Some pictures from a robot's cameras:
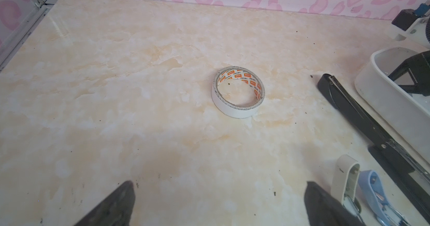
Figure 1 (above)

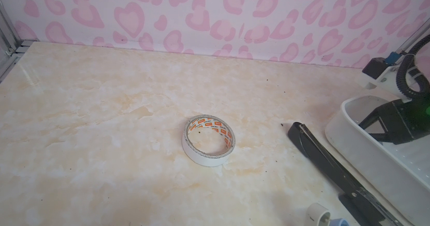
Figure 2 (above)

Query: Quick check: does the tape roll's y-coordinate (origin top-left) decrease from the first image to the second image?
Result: no
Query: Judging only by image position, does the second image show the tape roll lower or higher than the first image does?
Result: lower
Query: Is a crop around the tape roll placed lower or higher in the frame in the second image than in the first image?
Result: lower
